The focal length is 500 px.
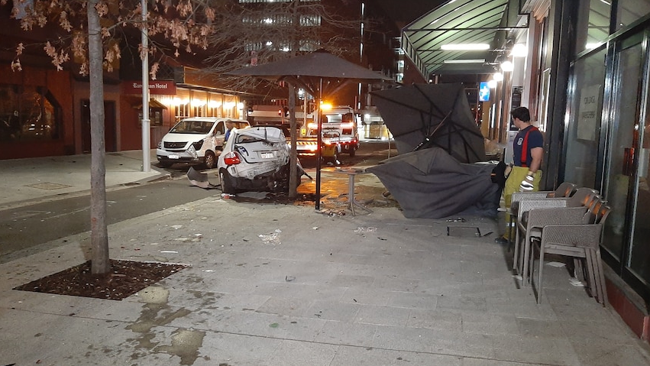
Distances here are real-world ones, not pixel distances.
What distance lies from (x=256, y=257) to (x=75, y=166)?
13.7 metres

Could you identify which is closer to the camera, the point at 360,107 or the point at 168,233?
the point at 168,233

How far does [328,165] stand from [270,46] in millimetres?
5869

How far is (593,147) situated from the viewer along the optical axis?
6.64 metres

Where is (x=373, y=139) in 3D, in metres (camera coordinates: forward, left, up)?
(53.33, -5.15, 4.66)

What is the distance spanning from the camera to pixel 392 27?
3026 inches

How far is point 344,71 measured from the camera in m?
8.82

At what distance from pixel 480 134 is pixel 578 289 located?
17.7ft

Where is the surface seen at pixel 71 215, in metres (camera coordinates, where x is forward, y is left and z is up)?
(9.89, 5.03, -0.64)

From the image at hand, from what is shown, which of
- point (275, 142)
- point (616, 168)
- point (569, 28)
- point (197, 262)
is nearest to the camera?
point (616, 168)

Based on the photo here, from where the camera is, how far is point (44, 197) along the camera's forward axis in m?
12.1

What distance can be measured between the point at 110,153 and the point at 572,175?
68.8 feet

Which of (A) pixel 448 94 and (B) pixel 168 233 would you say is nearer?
(B) pixel 168 233

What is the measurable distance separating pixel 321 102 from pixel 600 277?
22.0ft

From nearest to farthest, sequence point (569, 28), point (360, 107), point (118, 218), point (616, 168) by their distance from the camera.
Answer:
point (616, 168), point (569, 28), point (118, 218), point (360, 107)

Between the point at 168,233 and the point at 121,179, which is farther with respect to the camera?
the point at 121,179

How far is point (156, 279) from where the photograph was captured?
18.8 feet

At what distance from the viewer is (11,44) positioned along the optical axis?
17306mm

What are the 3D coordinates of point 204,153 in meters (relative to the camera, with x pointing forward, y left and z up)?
(18.96, 4.59, 1.10)

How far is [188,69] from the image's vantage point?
81.8ft

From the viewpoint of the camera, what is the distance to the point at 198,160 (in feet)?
61.7

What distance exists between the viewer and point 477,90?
93.7ft

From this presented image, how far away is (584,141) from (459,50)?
10262 mm
